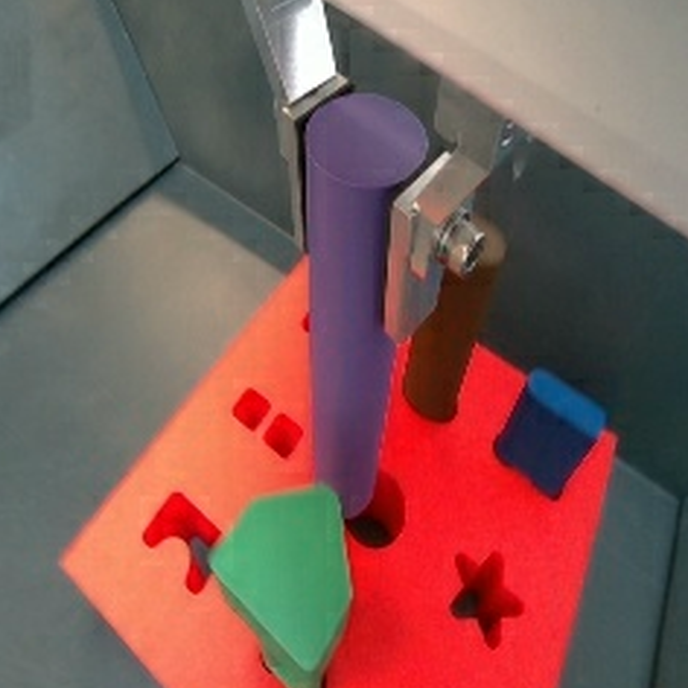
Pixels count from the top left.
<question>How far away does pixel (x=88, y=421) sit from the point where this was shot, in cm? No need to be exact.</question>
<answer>33</answer>
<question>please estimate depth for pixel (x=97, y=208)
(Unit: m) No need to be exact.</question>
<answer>0.42</answer>
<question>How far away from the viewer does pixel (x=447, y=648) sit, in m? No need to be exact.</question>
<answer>0.22</answer>
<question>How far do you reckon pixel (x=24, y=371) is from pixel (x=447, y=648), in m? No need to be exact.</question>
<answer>0.33</answer>
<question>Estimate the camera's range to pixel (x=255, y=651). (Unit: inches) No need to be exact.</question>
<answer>8</answer>
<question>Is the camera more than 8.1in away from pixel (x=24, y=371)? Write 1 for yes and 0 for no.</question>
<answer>1</answer>
